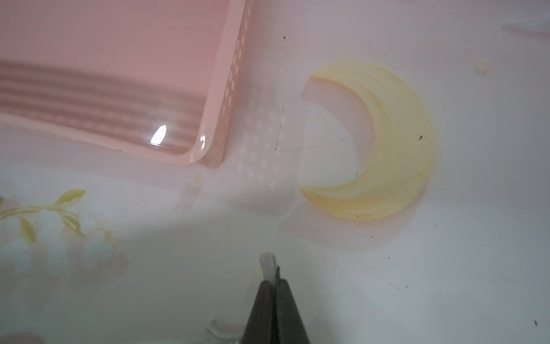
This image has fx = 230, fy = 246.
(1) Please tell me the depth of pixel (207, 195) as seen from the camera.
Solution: Pixel (207, 195) appears at a camera distance of 22.3 cm.
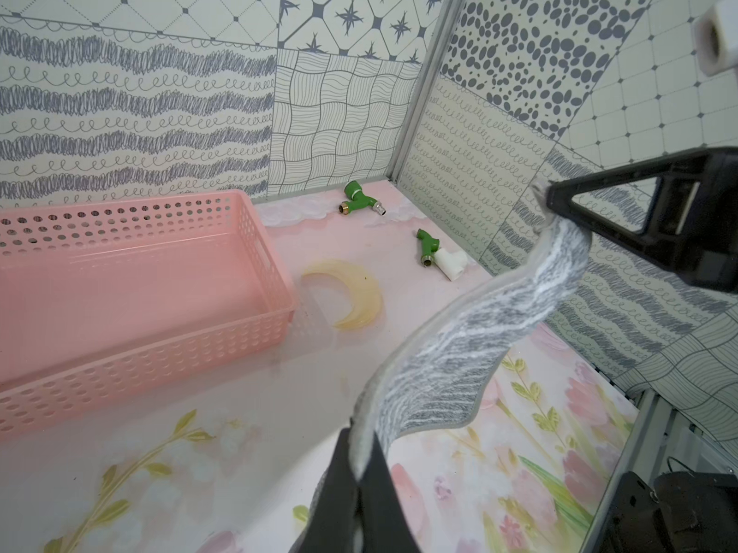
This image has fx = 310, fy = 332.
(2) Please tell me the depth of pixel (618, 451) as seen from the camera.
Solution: Pixel (618, 451) appears at a camera distance of 48.7 cm.
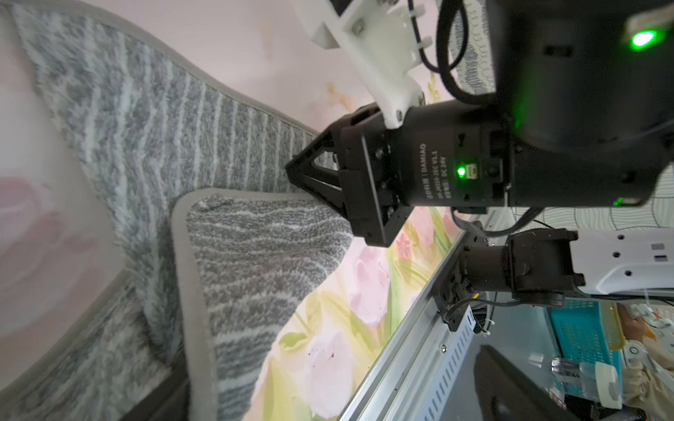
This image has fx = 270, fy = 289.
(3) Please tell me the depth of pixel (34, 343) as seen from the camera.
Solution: Pixel (34, 343) appears at a camera distance of 13.5 cm.
